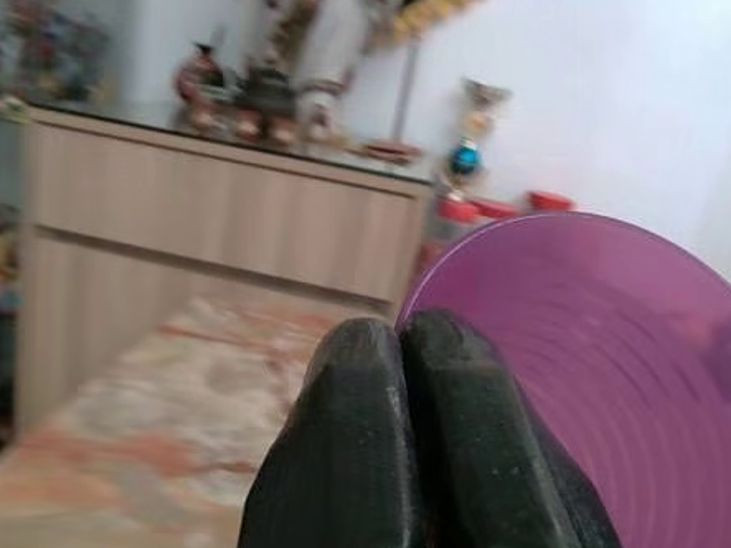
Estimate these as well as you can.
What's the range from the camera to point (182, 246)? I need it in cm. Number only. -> 95.0
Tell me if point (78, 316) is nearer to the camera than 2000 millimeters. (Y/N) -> Y
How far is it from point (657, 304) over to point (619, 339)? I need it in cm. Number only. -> 1.1
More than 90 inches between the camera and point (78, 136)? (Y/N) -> N
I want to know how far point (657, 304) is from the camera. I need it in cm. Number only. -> 14.2
